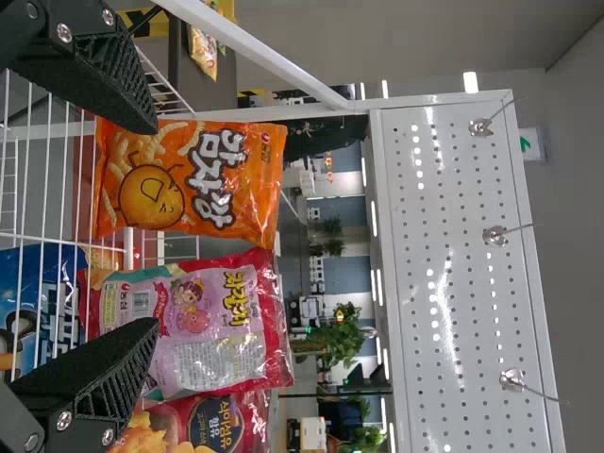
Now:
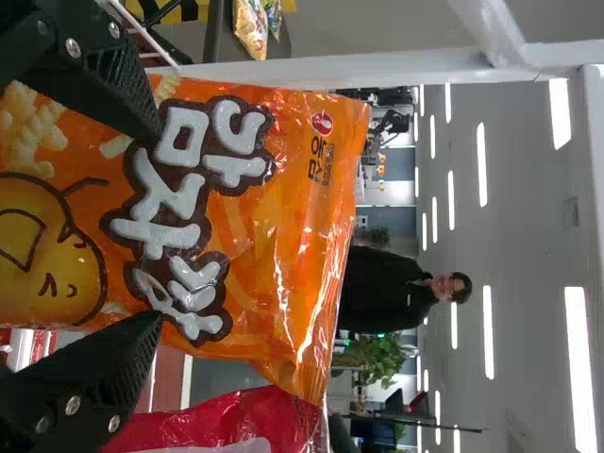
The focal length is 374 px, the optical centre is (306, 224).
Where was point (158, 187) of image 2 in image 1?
[203, 166]
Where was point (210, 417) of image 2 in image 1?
[229, 259]
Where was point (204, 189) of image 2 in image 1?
[221, 166]
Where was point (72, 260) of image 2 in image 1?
[172, 196]
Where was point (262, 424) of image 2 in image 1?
[251, 259]
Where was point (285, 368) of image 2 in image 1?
[257, 235]
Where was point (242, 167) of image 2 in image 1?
[235, 157]
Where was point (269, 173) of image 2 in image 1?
[245, 158]
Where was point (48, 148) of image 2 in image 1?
[158, 153]
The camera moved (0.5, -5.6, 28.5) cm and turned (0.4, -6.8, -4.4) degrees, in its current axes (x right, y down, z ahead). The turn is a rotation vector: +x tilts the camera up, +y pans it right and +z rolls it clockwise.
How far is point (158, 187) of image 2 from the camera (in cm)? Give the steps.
In image 1: (203, 166)
Lens distortion: small
With the camera's turn undone = (203, 166) rotated by (-0.4, 6.8, 4.4) degrees = (254, 164)
Parallax in x = 254 - 158 = 96 px
Pixels from centre = 254 - 306 = -52 px
Depth = (focal length * move right - pixels from centre * move ahead) / parallax = (374 * 0.5 - (-52) * 28.5) / 96 = (187 - (-1482)) / 96 = 1669 / 96 = 17.4 cm
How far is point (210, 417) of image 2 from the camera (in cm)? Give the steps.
In image 1: (229, 259)
Lens distortion: small
With the camera's turn undone = (229, 259) rotated by (-0.4, 6.8, 4.4) degrees = (272, 257)
Parallax in y = 257 - 417 = -160 px
Pixels from centre = 257 - 224 = 33 px
Depth = (focal length * move down - pixels from centre * move ahead) / parallax = (374 * (-5.6) - 33 * 28.5) / (-160) = (-2094.4 - 940.5) / (-160) = -3034.9 / (-160) = 19.0 cm
